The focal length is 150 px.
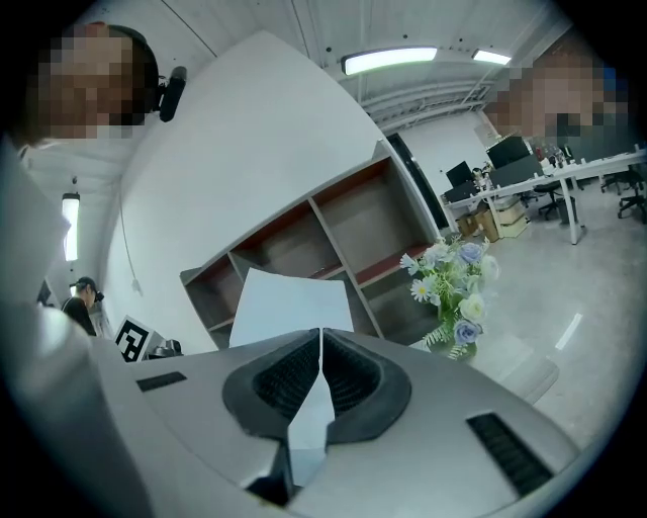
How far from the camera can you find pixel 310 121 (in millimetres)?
490

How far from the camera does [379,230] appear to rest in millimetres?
509

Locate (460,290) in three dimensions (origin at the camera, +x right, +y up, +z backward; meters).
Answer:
(0.212, -0.055, -0.189)

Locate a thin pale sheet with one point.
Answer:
[305, 406]

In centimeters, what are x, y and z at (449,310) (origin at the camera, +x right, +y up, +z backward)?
(20.0, -8.7, -19.8)

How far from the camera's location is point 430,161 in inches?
107.14

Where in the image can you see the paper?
(288, 305)

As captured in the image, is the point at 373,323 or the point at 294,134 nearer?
the point at 373,323

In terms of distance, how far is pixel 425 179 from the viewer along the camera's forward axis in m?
2.85

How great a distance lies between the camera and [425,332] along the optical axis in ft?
1.45

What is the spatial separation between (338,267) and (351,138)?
1.572ft

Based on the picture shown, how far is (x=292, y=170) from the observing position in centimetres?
52.2

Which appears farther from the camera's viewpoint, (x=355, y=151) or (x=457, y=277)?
(x=355, y=151)

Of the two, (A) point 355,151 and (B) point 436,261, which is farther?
(A) point 355,151

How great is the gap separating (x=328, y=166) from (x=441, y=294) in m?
0.52

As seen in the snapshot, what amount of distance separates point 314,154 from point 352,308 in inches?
23.17

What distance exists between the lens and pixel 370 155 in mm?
484

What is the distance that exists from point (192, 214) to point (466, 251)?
1.00m

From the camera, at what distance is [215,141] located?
0.55 m
